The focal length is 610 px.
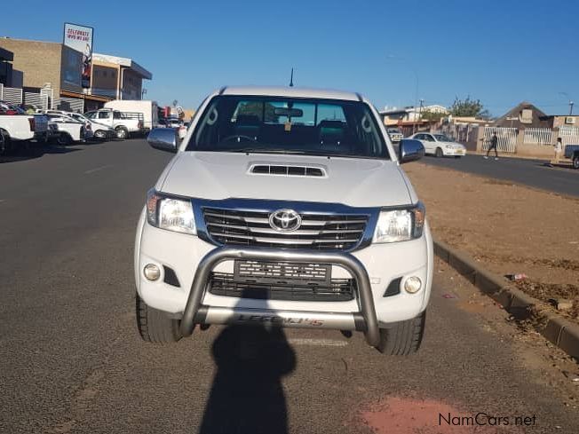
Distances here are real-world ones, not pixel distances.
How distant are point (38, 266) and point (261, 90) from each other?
9.85 ft

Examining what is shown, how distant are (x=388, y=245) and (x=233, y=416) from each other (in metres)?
1.33

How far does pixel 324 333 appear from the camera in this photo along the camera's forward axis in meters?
4.76

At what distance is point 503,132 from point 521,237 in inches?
1991

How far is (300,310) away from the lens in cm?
357

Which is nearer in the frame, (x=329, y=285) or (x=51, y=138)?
(x=329, y=285)

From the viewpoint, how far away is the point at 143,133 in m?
46.3

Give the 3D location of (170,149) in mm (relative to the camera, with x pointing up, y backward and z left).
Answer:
(580, -5270, 1025)

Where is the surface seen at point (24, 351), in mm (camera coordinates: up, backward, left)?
(-899, -4115, 1776)

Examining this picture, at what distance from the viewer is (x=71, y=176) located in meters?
15.8

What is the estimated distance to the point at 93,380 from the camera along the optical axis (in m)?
3.70

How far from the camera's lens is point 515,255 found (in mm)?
7681

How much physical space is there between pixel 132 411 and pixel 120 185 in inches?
454

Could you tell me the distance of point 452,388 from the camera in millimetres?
3839

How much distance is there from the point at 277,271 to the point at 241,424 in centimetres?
87

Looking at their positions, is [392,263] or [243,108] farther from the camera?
[243,108]

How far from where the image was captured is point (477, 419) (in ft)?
11.3

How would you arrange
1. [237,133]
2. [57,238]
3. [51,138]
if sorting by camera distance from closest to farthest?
[237,133], [57,238], [51,138]

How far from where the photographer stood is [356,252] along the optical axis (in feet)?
11.9

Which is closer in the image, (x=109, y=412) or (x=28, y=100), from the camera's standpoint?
(x=109, y=412)

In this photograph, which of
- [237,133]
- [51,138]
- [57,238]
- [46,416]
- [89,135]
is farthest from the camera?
[89,135]

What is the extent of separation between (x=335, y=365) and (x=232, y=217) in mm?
1303

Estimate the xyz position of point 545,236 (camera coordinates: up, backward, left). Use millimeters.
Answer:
(-292, -9169, -3829)
